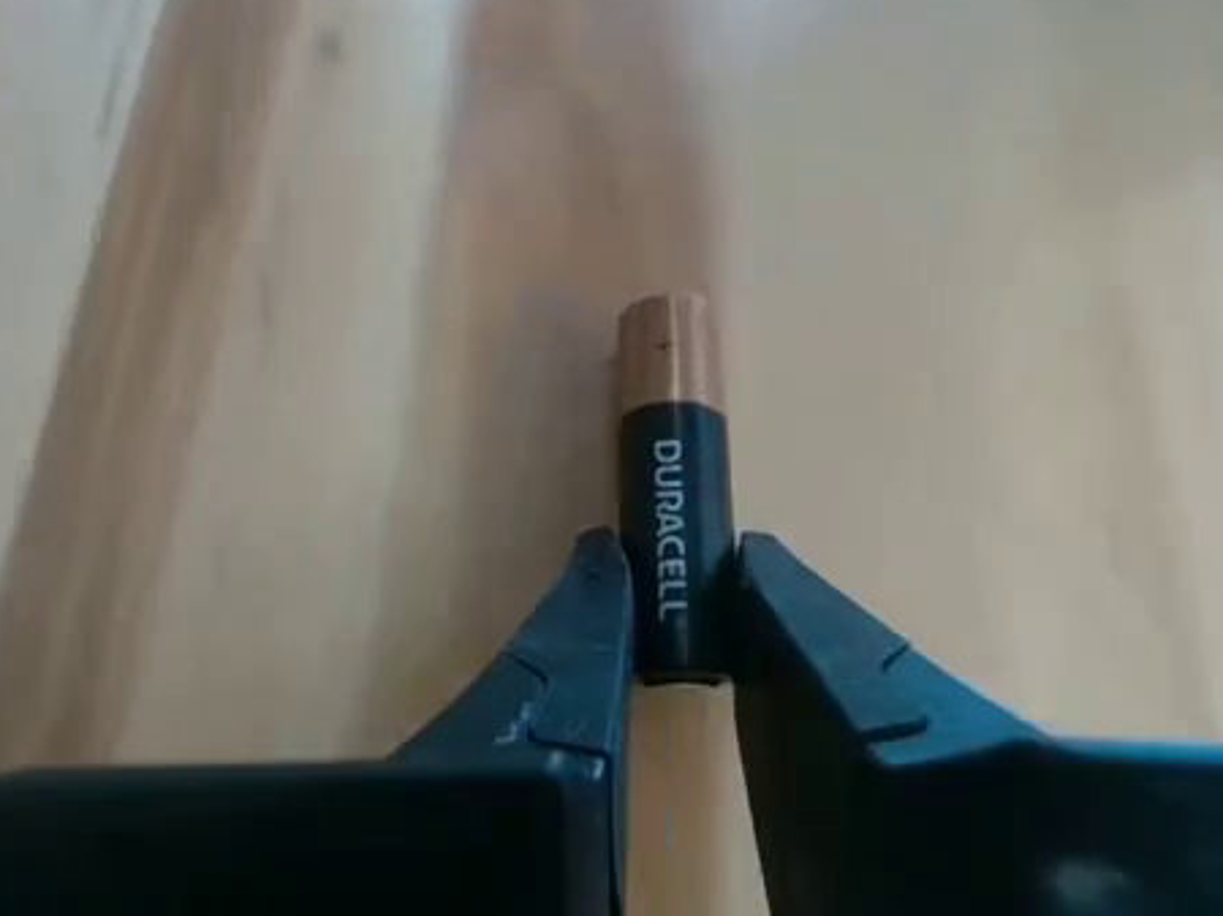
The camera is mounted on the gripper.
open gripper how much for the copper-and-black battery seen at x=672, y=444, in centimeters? 1.3cm
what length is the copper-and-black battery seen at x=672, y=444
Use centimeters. 4.6cm
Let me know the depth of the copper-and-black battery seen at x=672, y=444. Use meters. 0.102m
